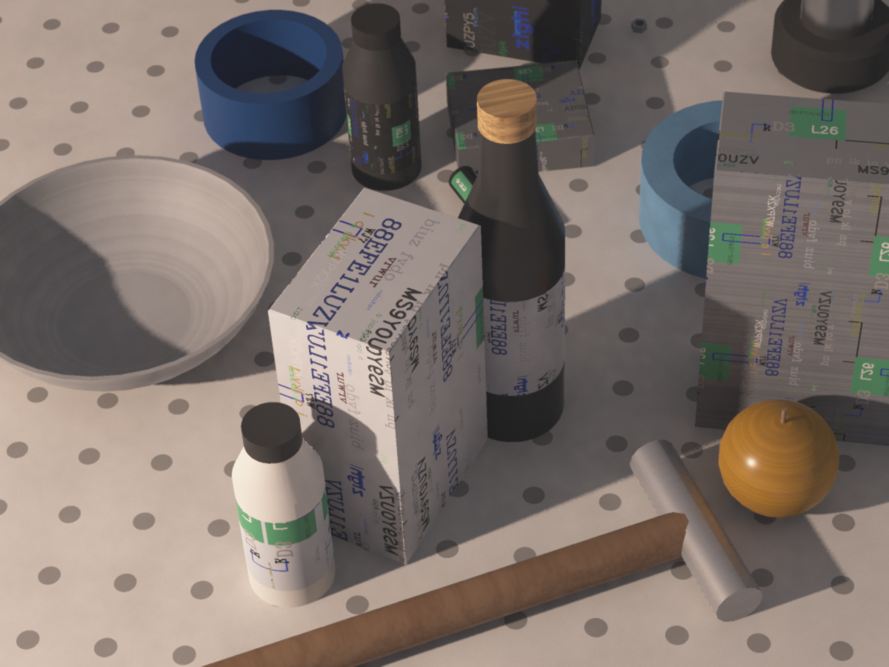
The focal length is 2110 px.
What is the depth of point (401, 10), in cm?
148.6
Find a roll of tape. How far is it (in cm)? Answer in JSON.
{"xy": [270, 55], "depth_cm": 142.9}
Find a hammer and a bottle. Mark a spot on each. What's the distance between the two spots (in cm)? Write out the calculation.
Hammer: at (544, 578), depth ≈ 111.3 cm
Bottle: at (518, 268), depth ≈ 110.8 cm
Offset in the image plane ≈ 16.4 cm
Depth offset = 111.3 - 110.8 = 0.5 cm
Distance = √(offset in the image plane² + depth offset²) = √(16.4² + 0.5²) = 16.4 cm
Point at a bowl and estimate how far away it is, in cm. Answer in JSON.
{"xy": [127, 271], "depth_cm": 131.0}
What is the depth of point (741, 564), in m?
1.114
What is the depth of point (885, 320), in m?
1.124
